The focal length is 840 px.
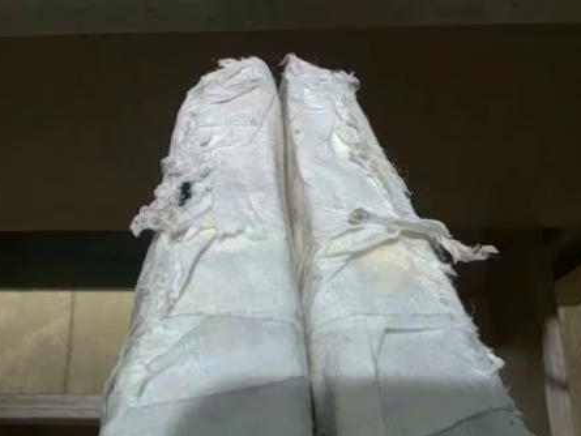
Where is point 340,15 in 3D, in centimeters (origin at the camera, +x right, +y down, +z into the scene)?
(1.5, -6.4, 26.2)

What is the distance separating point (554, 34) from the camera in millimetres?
316

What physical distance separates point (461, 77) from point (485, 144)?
8.6 cm

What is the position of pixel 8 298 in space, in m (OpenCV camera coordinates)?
(-0.280, 0.079, 0.810)

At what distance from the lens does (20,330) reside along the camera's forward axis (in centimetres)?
80.3

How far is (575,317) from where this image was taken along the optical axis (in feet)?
3.006

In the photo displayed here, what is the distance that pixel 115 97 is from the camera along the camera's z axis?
36.1cm

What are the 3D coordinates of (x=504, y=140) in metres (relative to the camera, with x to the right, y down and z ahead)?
(0.105, -0.040, 0.426)

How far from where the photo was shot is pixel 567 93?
1.230ft

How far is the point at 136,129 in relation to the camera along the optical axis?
1.317 feet

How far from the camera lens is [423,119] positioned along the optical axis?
39.3 centimetres

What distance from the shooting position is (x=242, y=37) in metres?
0.299

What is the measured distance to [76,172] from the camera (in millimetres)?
457

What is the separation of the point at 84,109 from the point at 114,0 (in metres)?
0.135
